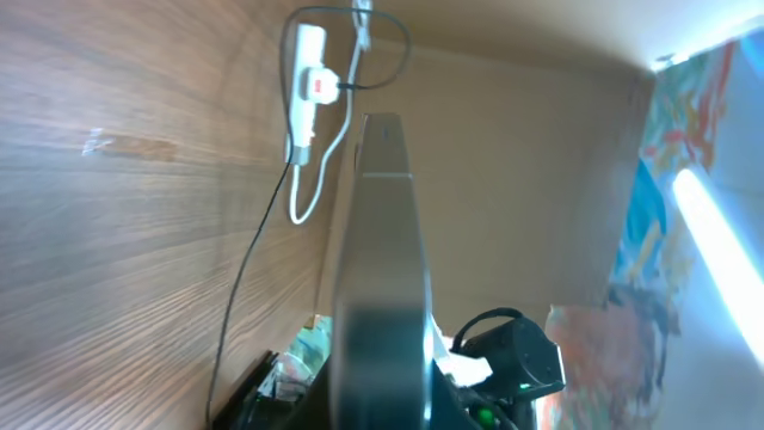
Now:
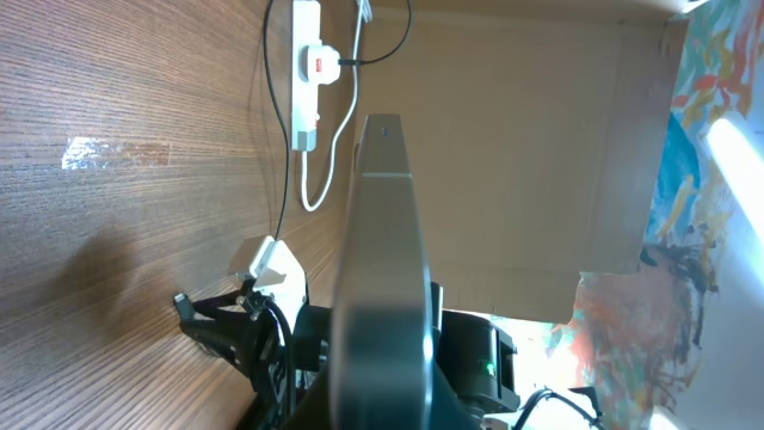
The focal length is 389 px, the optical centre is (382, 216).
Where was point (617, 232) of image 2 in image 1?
[587, 268]
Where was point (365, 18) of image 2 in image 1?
[364, 47]
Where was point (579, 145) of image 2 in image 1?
[555, 182]
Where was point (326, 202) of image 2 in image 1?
[312, 217]
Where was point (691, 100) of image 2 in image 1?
[660, 152]
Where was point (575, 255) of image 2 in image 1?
[547, 287]
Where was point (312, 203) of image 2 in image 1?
[299, 216]
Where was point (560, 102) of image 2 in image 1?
[539, 141]
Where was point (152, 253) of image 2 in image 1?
[150, 244]
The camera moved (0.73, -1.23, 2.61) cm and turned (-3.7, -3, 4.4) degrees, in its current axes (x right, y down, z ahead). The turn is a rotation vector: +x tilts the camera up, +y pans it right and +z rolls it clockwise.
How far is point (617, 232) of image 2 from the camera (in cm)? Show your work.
In image 1: (587, 268)
Lens distortion: small
With the camera's turn undone = (587, 268) rotated by (3.7, 3, -4.4) degrees = (615, 227)
Disparity in y = 227 - 232 = -5 px, too small to triangulate
Depth by eye ≈ 100.8 cm
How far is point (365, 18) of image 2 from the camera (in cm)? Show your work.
In image 1: (364, 47)
Lens distortion: small
With the camera's turn undone = (364, 47) rotated by (3.7, 3, -4.4) degrees = (370, 18)
Disparity in x = 370 - 365 = 5 px, too small to triangulate
Depth by eye ≈ 91.9 cm
